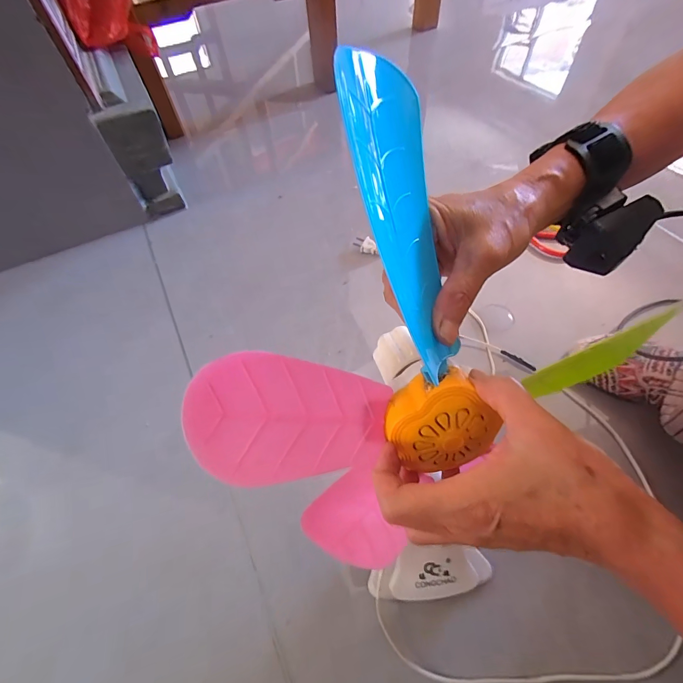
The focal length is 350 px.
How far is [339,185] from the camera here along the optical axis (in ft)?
2.23

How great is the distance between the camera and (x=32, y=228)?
0.61 m

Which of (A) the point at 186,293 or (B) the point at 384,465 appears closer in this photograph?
(B) the point at 384,465

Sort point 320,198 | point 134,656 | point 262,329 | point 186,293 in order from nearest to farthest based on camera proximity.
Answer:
point 134,656 < point 262,329 < point 186,293 < point 320,198

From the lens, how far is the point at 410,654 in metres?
0.30

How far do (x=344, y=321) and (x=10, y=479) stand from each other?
0.43m

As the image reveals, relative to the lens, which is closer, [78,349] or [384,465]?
[384,465]

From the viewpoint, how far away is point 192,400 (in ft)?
0.66

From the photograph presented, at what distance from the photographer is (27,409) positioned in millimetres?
463

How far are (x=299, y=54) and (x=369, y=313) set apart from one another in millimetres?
1700

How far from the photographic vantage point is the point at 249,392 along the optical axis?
20.5cm

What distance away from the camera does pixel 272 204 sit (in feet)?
2.17

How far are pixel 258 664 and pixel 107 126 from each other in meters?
0.67

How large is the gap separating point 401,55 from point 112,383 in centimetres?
133.2

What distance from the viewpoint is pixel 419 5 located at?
3.433 feet

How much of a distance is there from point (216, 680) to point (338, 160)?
2.635 ft

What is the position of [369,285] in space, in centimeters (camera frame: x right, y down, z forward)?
(4.3, -8.5, 53.5)

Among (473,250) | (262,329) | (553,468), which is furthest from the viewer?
(262,329)

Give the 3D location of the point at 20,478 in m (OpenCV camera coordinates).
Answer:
(-0.364, 0.155, 0.399)

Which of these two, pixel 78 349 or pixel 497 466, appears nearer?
pixel 497 466

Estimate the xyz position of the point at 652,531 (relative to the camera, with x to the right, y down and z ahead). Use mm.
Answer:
(134, 82, 151)

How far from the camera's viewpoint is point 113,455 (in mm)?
419

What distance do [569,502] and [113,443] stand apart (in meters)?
0.47
